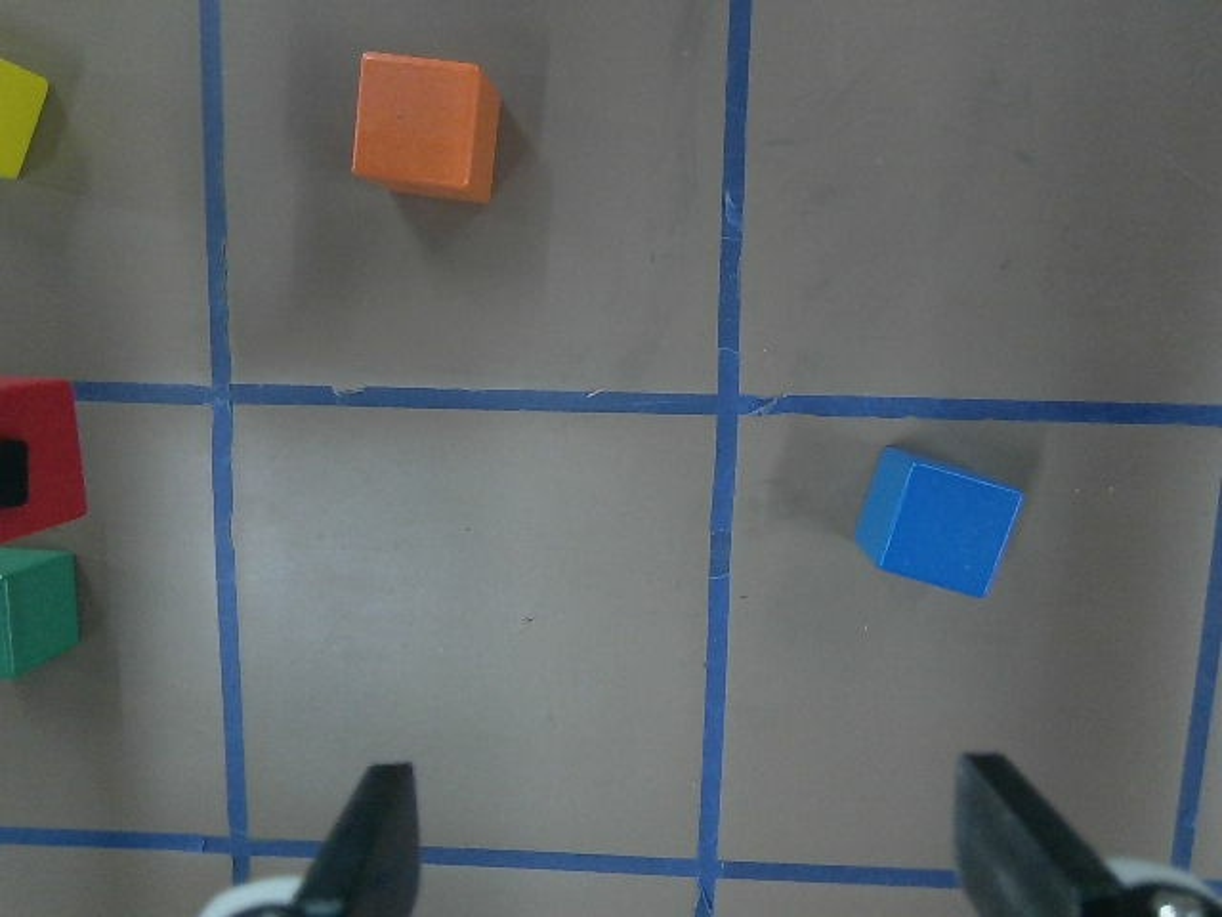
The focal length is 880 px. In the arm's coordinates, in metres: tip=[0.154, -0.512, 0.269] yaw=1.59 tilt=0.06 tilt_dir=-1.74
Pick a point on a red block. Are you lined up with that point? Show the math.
Red block: pixel (35, 405)
Where the gripper would land: (673, 531)
Gap right in the image ≈ -0.214 m
Gap up in the image ≈ 0.067 m
Image right, in the arm's axes = (cos(yaw), sin(yaw)) = (cos(1.59), sin(1.59)) = (-0.019, 1.000)
Image up, in the arm's axes = (-sin(yaw), cos(yaw)) = (-1.000, -0.019)
Move = gap right · image right + gap up · image up = -0.214 · (-0.019, 1.000) + 0.067 · (-1.000, -0.019) = (-0.063, -0.215) m
New position = tip + move = (0.154, -0.512) + (-0.063, -0.215) = (0.091, -0.727) m
Length of the move = √((-0.063)² + (-0.215)²) = 0.224 m
Lined up (within 0.02 m)? 0.224 ≥ 0.02, so no
